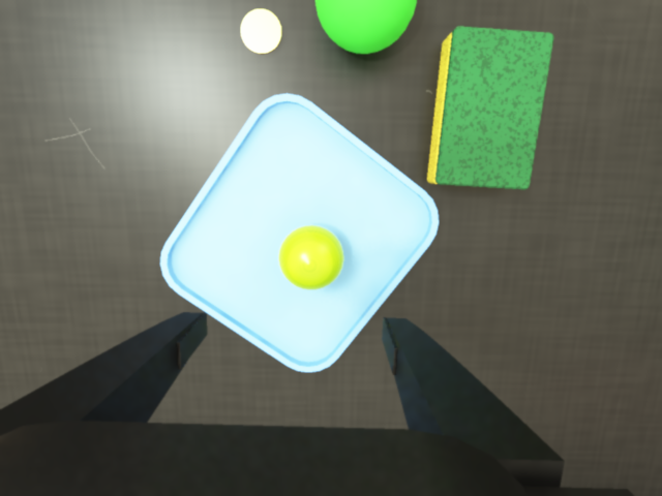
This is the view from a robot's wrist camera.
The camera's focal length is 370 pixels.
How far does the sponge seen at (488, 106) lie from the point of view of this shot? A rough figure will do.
224 mm

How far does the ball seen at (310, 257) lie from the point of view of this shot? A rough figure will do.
222 mm

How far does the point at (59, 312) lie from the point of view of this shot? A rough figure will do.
275 mm

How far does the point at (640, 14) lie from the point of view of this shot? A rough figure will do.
238 mm

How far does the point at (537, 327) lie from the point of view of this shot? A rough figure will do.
281 mm

